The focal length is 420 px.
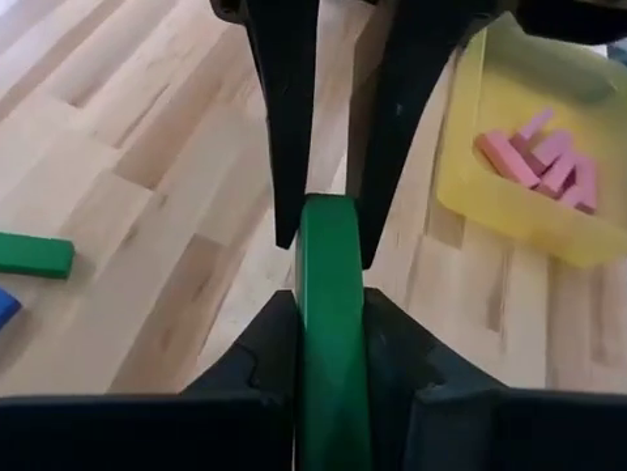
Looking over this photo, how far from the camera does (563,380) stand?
0.36 m

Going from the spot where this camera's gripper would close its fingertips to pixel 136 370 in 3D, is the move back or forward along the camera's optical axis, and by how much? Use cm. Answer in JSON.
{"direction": "forward", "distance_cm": 15.8}

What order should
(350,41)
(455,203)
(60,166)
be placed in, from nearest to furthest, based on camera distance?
(60,166)
(455,203)
(350,41)

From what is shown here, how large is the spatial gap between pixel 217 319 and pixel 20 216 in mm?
161

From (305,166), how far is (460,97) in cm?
39.2

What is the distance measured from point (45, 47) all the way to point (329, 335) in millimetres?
417

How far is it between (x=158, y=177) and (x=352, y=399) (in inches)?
11.83

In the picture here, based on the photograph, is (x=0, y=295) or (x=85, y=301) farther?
(x=85, y=301)

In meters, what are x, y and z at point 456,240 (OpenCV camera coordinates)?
(0.131, 0.004, 0.400)

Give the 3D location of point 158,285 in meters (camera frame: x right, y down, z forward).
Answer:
(-0.112, 0.036, 0.297)

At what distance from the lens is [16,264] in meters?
0.26

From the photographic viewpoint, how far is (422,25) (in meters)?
0.10

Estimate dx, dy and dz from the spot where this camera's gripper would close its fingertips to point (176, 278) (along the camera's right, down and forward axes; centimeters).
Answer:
(-10.3, 1.1, 19.4)

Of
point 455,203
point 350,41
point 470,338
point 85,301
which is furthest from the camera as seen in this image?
point 350,41

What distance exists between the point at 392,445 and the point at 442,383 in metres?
0.01

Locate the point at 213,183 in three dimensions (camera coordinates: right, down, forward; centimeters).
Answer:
(-8.4, -4.3, 35.1)

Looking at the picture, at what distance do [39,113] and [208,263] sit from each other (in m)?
0.19

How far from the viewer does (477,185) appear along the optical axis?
1.231 ft

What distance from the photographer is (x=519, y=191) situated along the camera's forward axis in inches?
14.34

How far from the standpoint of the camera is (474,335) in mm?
357

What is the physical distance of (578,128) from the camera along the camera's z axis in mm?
528

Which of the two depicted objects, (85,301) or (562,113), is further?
(562,113)

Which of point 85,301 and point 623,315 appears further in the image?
point 623,315

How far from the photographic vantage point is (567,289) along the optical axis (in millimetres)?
411

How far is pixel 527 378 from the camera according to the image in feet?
1.16

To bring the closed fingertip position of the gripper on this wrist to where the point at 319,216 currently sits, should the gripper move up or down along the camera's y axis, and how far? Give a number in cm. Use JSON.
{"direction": "up", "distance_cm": 2.5}

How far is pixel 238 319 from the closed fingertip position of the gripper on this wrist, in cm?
20.6
